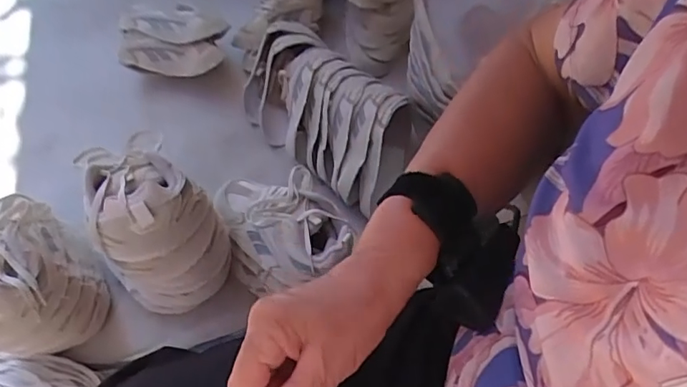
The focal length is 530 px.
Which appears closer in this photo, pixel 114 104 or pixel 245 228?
pixel 245 228

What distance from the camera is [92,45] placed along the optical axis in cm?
110.8

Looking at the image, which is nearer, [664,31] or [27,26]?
[664,31]

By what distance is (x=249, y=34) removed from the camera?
3.734 feet

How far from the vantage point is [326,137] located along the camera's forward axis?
3.077 feet

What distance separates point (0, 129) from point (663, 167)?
1.17 metres

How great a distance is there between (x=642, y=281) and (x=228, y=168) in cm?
96.1

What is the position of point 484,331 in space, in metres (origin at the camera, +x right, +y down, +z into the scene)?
(0.085, 0.083, 0.319)

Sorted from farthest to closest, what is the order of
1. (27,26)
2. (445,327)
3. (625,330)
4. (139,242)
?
(27,26), (139,242), (445,327), (625,330)

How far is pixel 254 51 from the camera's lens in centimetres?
116.4

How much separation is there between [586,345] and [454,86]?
2.254 feet

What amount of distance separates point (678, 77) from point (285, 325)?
21.0 cm

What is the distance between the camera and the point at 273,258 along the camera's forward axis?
0.73 meters

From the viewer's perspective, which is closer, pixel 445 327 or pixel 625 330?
pixel 625 330

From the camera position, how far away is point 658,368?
7.53 inches

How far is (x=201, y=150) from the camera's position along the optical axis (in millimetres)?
1105

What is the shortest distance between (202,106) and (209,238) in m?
0.47

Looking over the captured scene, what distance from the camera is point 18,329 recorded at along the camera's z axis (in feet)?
1.97

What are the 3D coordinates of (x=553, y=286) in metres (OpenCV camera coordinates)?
(0.093, 0.041, 0.233)

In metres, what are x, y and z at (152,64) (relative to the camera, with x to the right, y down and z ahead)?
(-0.392, -0.265, 1.087)

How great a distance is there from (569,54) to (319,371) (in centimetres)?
22.5

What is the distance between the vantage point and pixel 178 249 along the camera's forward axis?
62.1 centimetres

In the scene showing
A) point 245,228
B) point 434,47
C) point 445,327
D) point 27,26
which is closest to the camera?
point 445,327
